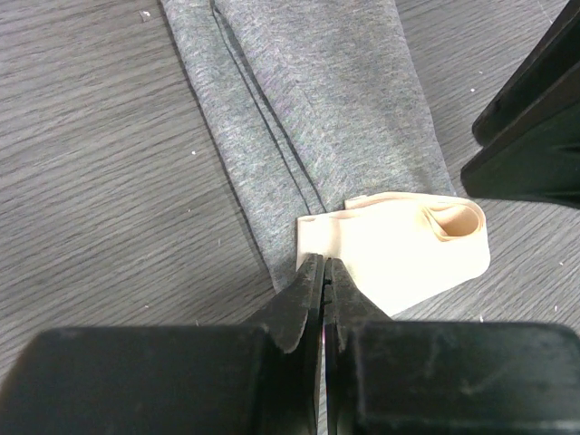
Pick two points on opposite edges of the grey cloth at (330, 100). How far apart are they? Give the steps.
Actual span ≈ 8.5 cm
Edge pixels: (217, 146), (413, 68)
Span in pixels = √((413 − 217)² + (146 − 68)²) = 211 px
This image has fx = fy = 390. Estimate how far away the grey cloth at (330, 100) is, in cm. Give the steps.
Depth = focal length × actual span ÷ span in pixels = 390 × 8.5 ÷ 211 = 15.7 cm
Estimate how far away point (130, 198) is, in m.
0.13
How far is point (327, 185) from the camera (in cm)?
14.8
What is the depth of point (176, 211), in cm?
13.8
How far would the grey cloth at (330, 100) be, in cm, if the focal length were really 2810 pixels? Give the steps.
Depth = focal length × actual span ÷ span in pixels = 2810 × 8.5 ÷ 211 = 113.2 cm
